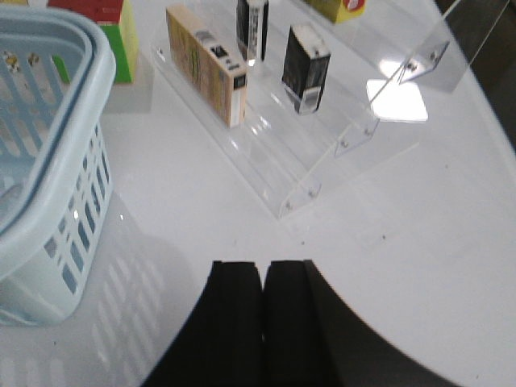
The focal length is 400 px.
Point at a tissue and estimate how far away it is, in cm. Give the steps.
Pixel: (305, 78)
Edges: (299, 113), (312, 28)
Apparent span = √((312 - 299)² + (113 - 28)²) = 86 px
Actual span ≈ 8.1 cm
Distance from the camera = focal length · actual span / apparent span = 400 · 8.1 / 86 = 37.7 cm
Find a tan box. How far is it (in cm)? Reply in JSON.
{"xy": [205, 64], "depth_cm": 46.5}
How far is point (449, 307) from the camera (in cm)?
38.7
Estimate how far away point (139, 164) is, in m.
0.456
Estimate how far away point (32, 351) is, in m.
0.335
